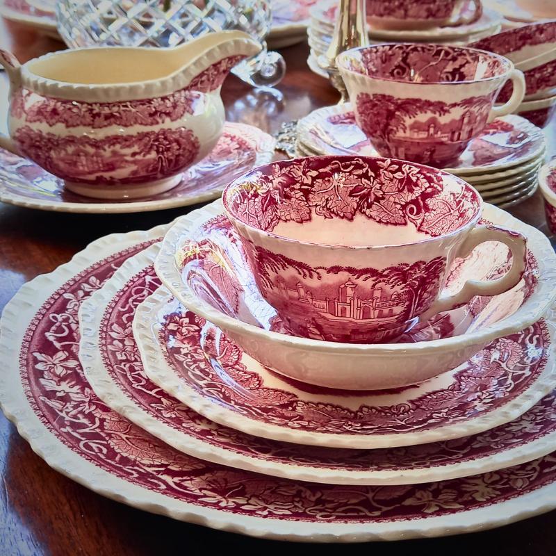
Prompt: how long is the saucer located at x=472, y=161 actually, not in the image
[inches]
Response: 5.4 inches

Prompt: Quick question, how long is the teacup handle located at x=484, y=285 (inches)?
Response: 1.9 inches

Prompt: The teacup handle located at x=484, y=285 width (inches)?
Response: 0.9 inches

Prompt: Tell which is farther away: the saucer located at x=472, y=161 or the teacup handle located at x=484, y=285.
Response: the saucer

